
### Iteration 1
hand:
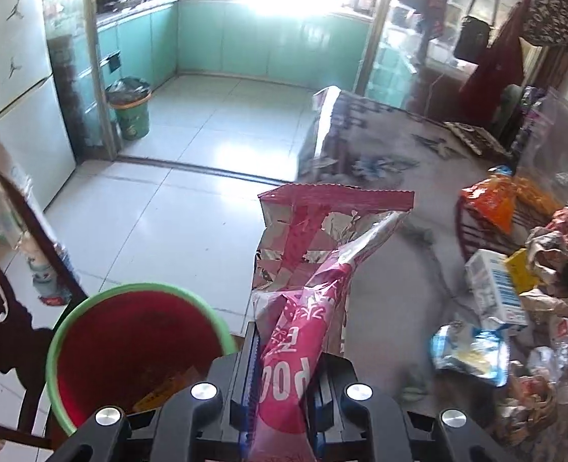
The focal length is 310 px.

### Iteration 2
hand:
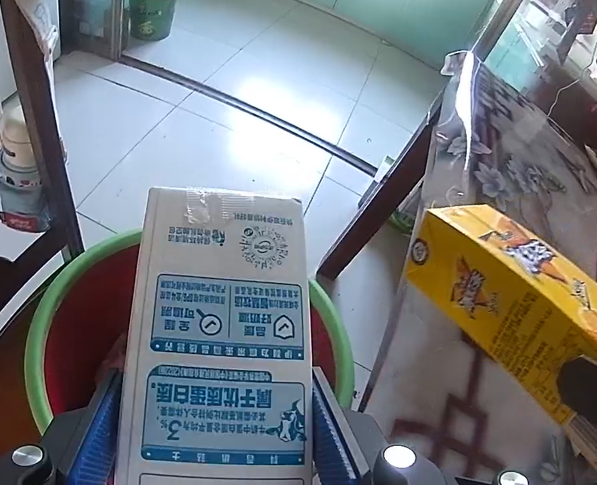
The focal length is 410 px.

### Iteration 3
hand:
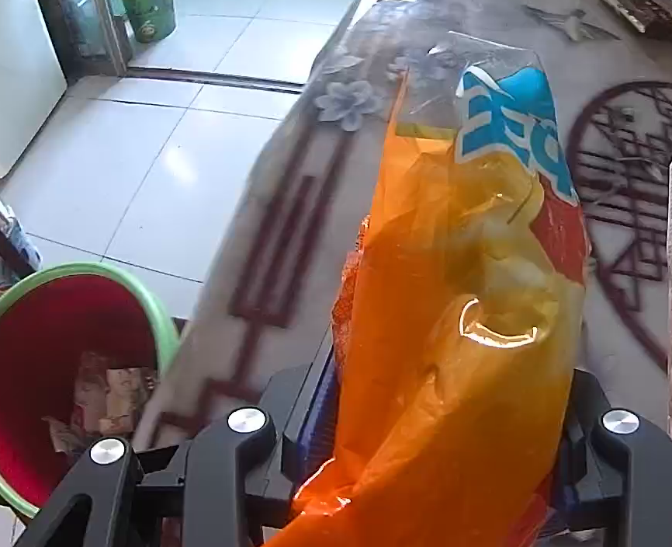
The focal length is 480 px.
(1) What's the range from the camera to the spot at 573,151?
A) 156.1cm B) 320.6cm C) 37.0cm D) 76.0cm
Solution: C
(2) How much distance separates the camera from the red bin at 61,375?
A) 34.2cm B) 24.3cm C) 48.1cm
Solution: C
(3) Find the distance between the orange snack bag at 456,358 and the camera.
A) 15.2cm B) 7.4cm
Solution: B
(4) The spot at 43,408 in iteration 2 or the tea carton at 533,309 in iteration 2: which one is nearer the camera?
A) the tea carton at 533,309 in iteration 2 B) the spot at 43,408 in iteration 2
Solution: A
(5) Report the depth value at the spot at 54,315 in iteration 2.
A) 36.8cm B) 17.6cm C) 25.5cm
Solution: C
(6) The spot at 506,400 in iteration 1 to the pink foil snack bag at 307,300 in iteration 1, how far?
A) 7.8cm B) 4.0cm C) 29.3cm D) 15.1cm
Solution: C
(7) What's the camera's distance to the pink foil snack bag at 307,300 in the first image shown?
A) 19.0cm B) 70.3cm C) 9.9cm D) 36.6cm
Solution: C
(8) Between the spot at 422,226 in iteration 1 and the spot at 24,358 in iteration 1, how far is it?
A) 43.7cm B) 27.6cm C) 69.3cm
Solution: C
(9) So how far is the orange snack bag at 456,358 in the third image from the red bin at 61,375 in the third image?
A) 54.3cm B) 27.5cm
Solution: A
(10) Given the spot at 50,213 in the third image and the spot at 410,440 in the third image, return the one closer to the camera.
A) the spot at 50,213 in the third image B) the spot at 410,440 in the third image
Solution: B
